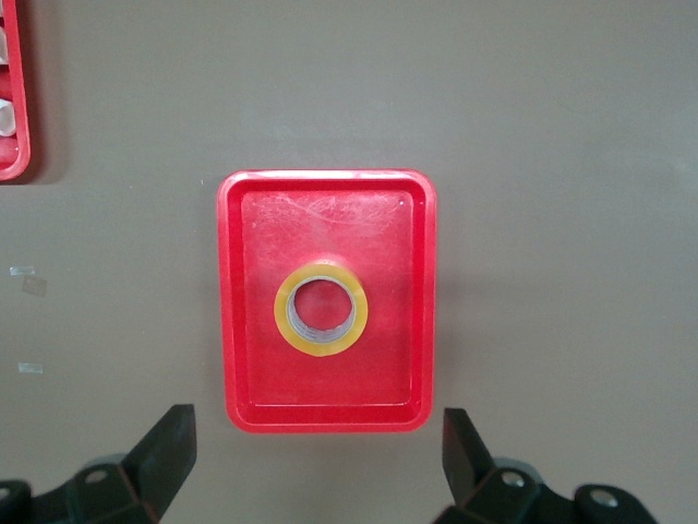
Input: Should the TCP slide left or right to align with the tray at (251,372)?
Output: left
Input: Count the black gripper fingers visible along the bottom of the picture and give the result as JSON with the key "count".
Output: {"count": 2}
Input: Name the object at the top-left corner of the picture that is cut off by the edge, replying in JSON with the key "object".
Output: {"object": "red tray"}
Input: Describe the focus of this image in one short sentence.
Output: The image is mostly in clear focus.
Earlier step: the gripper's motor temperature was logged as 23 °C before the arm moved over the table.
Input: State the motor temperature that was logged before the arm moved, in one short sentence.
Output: The logged motor temperature was 23 °C.
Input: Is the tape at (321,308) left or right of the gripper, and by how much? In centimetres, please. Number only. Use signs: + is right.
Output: -2.6
